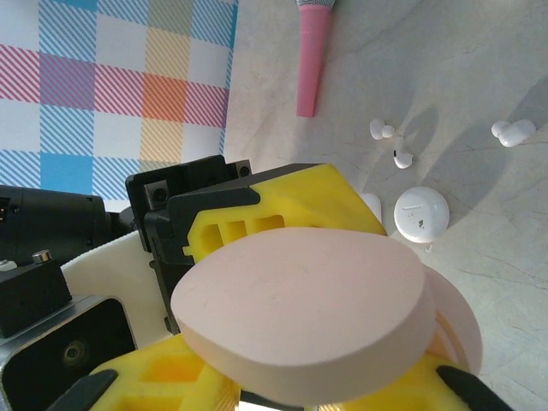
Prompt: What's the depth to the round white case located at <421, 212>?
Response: 28.5 centimetres

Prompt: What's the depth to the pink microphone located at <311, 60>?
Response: 42.4 centimetres

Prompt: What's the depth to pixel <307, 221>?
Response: 9.4 centimetres

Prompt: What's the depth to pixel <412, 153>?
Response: 31.8 centimetres

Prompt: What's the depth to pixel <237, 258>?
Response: 8.3 centimetres

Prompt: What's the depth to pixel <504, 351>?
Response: 24.8 centimetres

